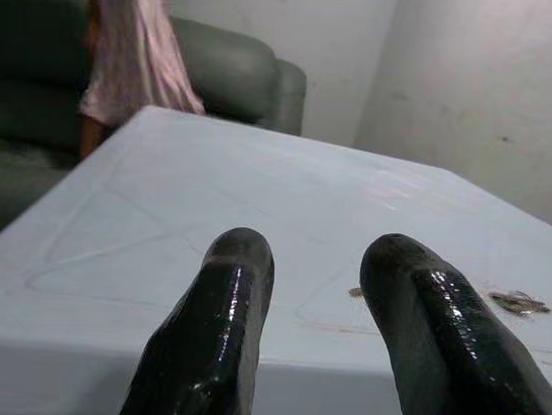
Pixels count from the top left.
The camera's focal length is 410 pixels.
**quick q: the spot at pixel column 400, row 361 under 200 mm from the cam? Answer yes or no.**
Yes.

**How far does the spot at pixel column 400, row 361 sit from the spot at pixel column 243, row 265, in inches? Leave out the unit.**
1.5

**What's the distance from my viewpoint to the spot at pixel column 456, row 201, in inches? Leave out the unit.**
27.9

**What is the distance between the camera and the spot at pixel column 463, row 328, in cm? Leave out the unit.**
6.3

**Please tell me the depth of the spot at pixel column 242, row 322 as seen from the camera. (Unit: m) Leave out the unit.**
0.065

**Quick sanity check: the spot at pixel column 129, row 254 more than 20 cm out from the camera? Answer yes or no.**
Yes.

